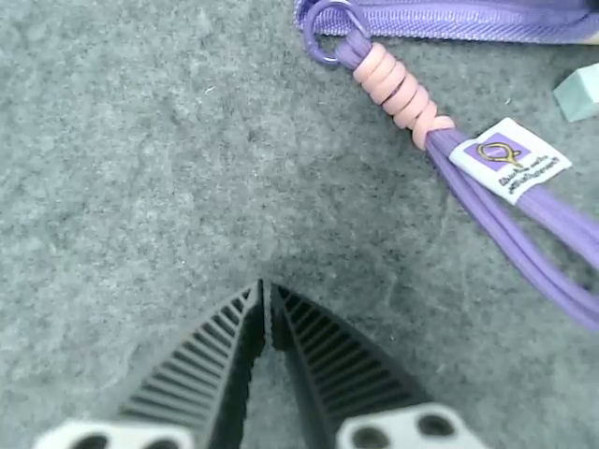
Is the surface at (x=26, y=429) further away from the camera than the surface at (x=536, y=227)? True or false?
False.
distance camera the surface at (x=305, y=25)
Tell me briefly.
That's 17.0 cm.
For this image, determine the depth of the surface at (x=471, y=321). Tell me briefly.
The camera is 15.0 cm from the surface at (x=471, y=321).
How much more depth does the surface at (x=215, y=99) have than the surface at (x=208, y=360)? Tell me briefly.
7.3 cm.
